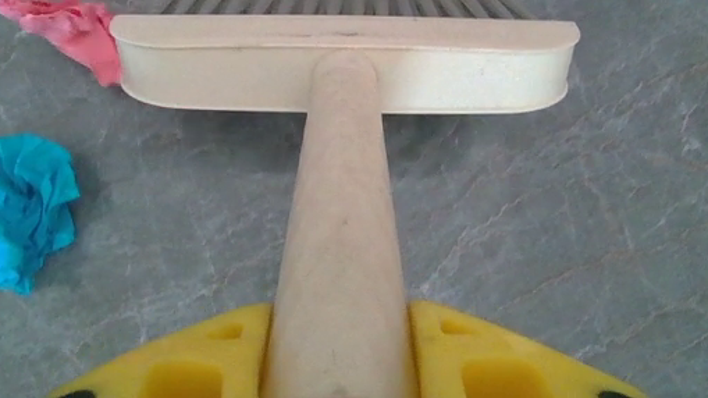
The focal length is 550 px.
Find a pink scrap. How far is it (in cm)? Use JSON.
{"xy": [60, 27], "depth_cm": 21.6}
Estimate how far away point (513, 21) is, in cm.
18.2
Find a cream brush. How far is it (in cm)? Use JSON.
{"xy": [345, 61], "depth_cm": 16.3}
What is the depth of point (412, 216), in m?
0.232
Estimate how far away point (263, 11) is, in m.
0.197
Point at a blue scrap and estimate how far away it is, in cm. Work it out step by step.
Position in the image: (15, 208)
Opposite edges: (3, 136), (34, 276)
Span in the image = √((34 - 3)² + (276 - 136)²) = 143 px
Actual span ≈ 5.5 cm
Distance from the camera = focal length × actual span / span in the image = 550 × 5.5 / 143 = 21.2 cm
